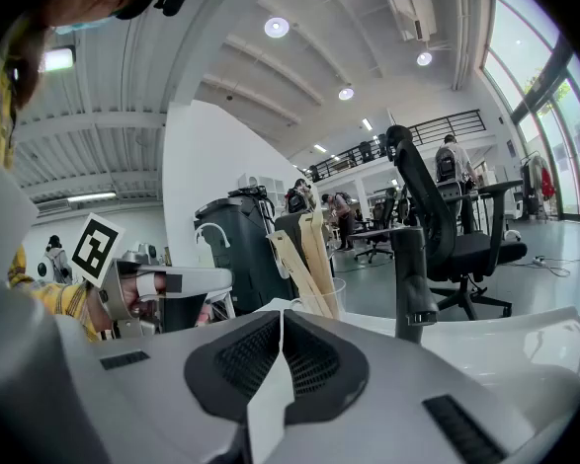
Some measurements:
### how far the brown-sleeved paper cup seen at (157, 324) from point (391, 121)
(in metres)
No brown-sleeved paper cup in view.

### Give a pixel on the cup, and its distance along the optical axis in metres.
(323, 298), 0.208 m

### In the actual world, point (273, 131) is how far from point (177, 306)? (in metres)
~7.454 m.

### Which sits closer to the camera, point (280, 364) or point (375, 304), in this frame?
Point (280, 364).

